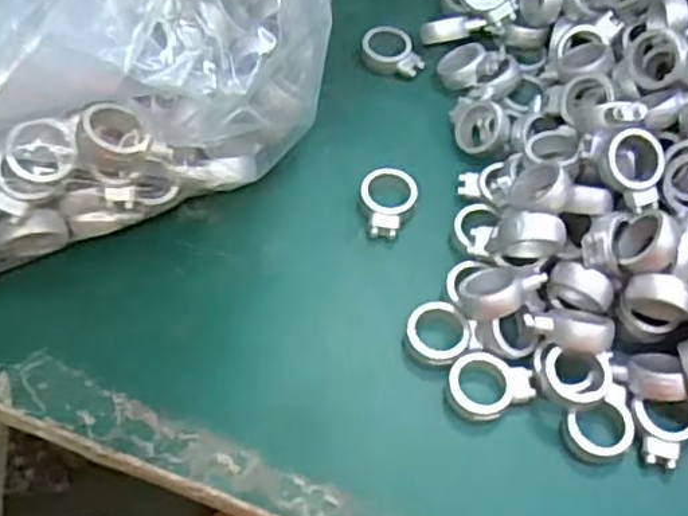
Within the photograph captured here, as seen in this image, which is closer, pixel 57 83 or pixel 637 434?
pixel 57 83

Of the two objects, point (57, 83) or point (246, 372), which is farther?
point (246, 372)

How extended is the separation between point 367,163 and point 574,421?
15.2 centimetres

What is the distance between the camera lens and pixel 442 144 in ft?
1.235

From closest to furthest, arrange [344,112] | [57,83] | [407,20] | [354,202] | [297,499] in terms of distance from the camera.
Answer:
[57,83] < [297,499] < [354,202] < [344,112] < [407,20]

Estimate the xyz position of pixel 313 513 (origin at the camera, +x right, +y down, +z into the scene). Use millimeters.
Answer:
(-11, 92, 282)

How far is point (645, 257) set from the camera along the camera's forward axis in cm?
29.7

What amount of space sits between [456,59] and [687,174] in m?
0.127

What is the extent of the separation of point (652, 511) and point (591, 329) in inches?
2.79

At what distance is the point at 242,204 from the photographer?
35.1 centimetres

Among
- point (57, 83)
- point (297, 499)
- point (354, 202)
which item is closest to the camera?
point (57, 83)

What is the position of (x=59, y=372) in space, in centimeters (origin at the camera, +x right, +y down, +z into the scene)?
(-10.9, 4.4, 30.7)

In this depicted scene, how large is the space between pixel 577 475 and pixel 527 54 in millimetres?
226

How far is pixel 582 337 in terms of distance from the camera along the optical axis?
29.7cm

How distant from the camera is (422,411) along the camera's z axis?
305 mm

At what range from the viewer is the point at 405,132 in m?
0.383

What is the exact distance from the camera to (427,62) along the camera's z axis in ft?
1.316

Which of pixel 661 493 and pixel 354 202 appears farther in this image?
pixel 354 202

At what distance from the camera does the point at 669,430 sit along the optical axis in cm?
30.0

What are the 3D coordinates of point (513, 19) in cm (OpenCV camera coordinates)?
(8.8, -12.3, 39.8)

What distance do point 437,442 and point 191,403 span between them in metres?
0.095

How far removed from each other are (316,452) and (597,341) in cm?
11.6

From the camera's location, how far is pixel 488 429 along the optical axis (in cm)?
30.2
